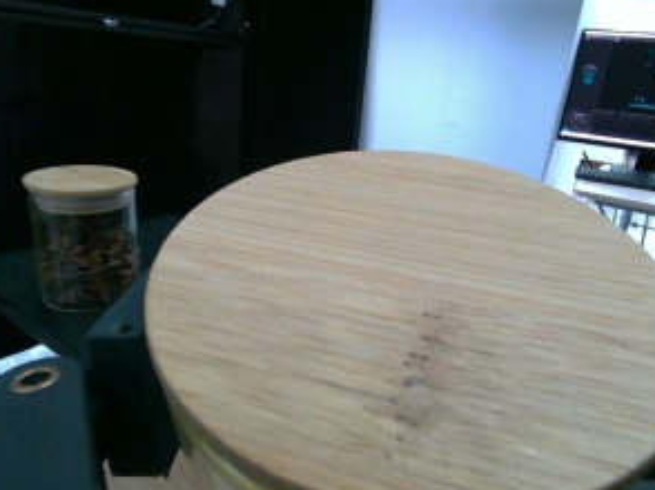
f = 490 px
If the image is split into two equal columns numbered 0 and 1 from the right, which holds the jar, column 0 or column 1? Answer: column 1
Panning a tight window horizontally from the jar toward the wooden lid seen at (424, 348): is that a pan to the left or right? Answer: right
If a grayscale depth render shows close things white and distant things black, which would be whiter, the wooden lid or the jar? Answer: the wooden lid
